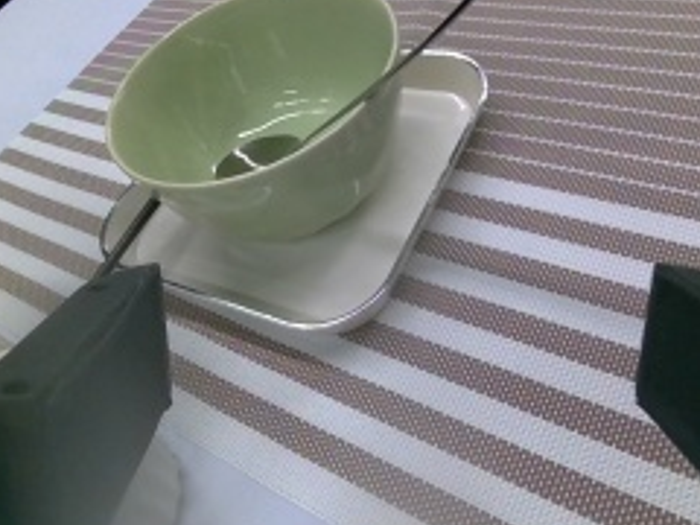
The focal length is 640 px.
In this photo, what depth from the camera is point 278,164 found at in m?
0.206

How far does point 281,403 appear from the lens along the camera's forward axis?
232 millimetres

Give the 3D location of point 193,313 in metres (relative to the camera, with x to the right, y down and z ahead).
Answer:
(-0.066, 0.022, 0.270)

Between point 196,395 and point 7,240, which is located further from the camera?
point 7,240

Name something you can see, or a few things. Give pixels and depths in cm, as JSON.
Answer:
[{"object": "small tray", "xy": [415, 223], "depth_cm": 23.9}]

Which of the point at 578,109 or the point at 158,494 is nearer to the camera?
the point at 158,494

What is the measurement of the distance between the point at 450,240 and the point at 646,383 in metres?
0.165

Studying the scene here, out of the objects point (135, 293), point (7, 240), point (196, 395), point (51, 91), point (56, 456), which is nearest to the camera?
point (56, 456)

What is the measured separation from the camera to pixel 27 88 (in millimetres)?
439

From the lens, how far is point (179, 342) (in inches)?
10.34

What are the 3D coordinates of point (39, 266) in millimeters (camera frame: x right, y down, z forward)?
(-157, 2, 319)

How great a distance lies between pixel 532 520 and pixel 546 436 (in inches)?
1.02

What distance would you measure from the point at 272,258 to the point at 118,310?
0.653ft

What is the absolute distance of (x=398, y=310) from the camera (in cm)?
24.1

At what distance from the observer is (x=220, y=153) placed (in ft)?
0.986

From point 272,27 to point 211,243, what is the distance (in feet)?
0.334

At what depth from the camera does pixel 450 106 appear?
0.293m

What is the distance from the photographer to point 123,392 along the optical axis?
2.73 inches
